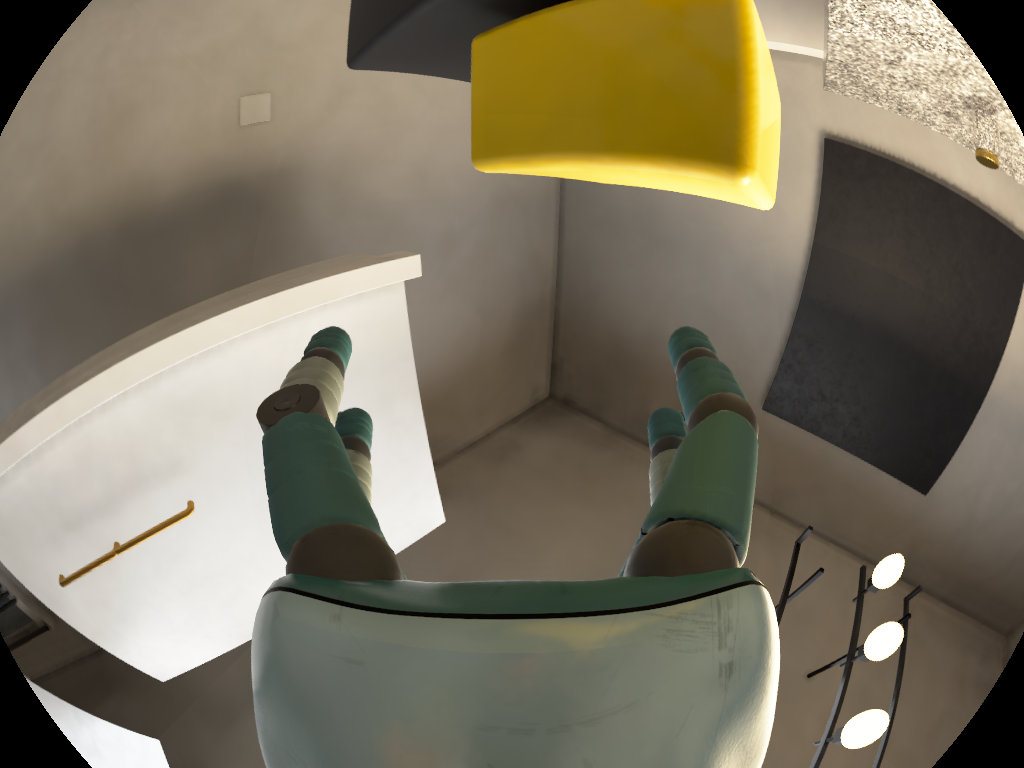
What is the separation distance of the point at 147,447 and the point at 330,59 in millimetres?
1185

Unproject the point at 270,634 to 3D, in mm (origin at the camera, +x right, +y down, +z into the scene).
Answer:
(-28, 29, 25)

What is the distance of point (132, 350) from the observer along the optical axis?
25.6 cm

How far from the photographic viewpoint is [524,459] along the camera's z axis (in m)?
1.828

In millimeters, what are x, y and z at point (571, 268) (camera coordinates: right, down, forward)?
(330, -641, 1811)

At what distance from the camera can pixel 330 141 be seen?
79.8cm

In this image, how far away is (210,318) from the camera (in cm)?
32.5

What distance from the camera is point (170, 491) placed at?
1.214 feet

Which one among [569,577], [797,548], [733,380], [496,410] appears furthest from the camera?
[496,410]

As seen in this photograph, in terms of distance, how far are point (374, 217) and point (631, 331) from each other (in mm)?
1325

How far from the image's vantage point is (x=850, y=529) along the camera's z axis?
40.67 inches

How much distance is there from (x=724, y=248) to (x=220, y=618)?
83.23 inches

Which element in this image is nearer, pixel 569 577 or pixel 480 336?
pixel 569 577

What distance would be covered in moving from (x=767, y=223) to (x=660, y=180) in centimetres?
153.2

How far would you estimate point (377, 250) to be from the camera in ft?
3.626

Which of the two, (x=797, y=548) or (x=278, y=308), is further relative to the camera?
(x=797, y=548)

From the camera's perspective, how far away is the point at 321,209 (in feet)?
2.925

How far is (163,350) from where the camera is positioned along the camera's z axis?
28.2 centimetres

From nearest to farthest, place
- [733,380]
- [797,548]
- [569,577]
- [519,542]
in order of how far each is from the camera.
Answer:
[733,380] → [797,548] → [569,577] → [519,542]

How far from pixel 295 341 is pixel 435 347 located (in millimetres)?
993

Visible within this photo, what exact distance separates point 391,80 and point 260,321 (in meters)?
1.066

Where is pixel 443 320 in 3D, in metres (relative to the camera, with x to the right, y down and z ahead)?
(-0.299, -0.277, 1.458)

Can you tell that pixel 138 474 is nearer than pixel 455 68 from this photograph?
No
